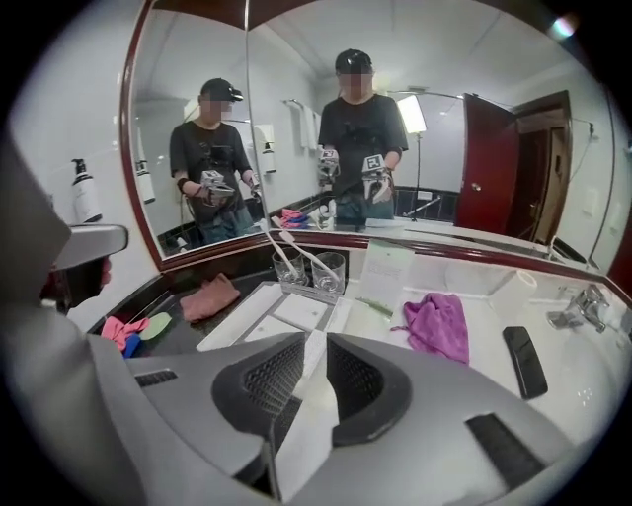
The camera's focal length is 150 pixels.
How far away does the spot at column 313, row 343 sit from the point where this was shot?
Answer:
roughly 8.5 inches
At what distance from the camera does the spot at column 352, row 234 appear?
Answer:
roughly 13.5 inches
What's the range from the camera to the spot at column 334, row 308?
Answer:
roughly 10.6 inches
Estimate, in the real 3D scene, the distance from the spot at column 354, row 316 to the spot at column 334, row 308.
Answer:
roughly 2.4 inches
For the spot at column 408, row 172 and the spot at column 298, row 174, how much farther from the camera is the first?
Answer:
roughly 20.1 inches
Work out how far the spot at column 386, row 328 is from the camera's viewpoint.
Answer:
roughly 10.4 inches
